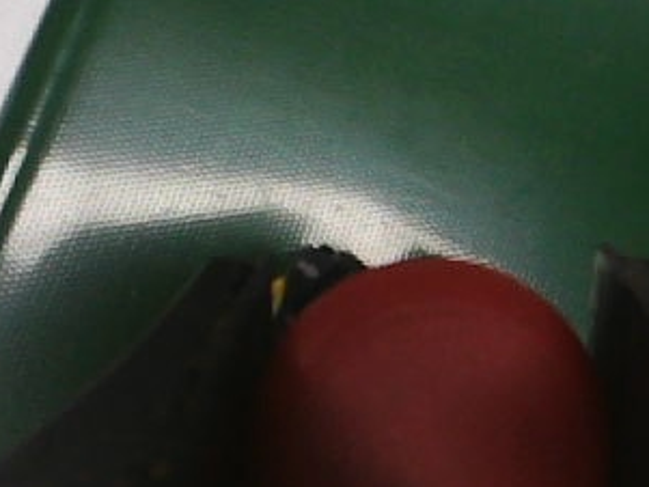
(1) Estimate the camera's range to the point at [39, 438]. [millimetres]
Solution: 88 millimetres.
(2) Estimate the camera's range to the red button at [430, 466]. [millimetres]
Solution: 108 millimetres.
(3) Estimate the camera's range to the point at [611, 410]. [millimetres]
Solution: 118 millimetres.
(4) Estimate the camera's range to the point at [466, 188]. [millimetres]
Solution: 187 millimetres.
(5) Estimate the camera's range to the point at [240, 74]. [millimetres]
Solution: 185 millimetres.
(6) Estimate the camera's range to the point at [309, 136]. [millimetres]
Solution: 185 millimetres.
